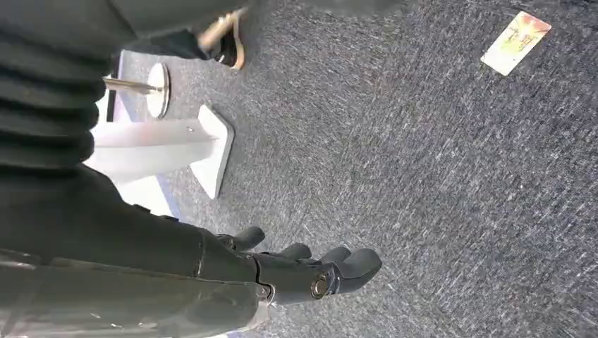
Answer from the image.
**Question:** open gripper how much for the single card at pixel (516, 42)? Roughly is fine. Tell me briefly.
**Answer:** Just about 6 centimetres.

